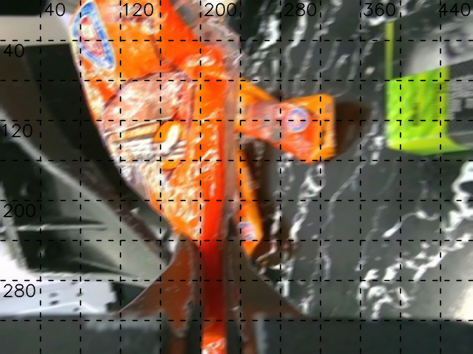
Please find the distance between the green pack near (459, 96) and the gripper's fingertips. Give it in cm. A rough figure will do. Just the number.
21
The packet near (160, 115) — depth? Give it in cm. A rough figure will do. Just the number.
13
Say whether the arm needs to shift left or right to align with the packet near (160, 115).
left
